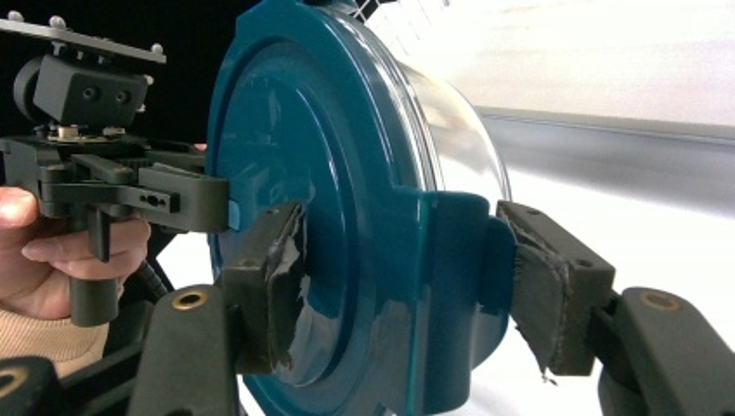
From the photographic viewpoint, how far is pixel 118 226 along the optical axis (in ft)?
0.717

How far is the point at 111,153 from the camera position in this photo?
20.7 centimetres

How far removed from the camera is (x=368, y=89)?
0.077 meters

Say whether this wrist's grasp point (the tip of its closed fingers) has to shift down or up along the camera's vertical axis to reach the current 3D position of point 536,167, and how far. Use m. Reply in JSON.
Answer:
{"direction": "up", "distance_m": 0.034}

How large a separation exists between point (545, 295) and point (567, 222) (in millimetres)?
176

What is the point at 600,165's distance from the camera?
0.234 metres

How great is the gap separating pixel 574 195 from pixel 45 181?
10.68 inches

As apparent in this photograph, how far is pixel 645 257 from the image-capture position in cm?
19.2

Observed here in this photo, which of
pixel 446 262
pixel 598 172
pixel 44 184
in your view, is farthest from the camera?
pixel 598 172

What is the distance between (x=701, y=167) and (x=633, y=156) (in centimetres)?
3.2

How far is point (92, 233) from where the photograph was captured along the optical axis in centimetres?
18.3

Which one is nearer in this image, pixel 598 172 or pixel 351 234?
pixel 351 234

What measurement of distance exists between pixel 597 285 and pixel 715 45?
258 millimetres

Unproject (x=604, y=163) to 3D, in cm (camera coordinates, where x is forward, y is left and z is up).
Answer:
(23.3, -14.7, 2.7)

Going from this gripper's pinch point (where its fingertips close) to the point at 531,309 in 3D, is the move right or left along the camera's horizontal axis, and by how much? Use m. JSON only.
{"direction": "right", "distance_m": 0.024}

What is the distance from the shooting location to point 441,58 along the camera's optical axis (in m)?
0.375

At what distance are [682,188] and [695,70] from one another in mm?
79

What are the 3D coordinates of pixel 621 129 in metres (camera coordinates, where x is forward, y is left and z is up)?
(0.237, -0.161, 0.050)

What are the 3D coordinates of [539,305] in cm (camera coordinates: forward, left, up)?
(7.3, -3.4, -1.9)

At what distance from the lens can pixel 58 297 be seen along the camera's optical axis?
235 mm

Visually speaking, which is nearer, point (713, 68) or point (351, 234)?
point (351, 234)

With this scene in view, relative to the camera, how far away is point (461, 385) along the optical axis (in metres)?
0.076

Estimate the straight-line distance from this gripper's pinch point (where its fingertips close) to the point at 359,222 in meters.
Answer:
0.034

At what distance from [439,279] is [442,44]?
14.77 inches

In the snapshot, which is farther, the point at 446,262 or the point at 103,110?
the point at 103,110

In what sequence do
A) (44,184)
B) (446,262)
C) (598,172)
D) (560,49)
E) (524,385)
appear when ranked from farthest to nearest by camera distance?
(560,49) → (598,172) → (524,385) → (44,184) → (446,262)

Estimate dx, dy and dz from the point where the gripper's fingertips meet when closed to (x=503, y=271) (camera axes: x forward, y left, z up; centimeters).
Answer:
(-3.1, -2.1, -0.7)
